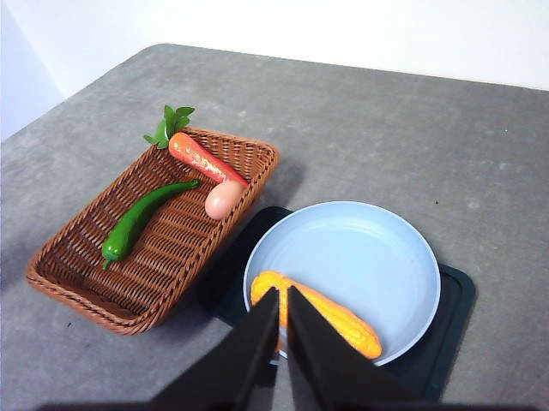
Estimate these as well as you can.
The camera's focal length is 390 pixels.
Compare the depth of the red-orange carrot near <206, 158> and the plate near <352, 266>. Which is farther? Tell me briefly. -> It's the red-orange carrot.
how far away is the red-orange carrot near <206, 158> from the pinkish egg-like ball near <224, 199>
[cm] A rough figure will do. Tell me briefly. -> That's roughly 9 cm.
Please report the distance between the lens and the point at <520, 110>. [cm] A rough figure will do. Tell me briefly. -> The point at <520, 110> sits about 58 cm away.
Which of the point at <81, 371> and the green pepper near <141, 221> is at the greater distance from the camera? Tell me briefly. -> The green pepper near <141, 221>, by depth.
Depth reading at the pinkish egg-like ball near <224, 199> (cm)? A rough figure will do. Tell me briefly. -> Maybe 47 cm.
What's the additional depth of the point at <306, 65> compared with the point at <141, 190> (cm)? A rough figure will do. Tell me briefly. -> That's about 25 cm.
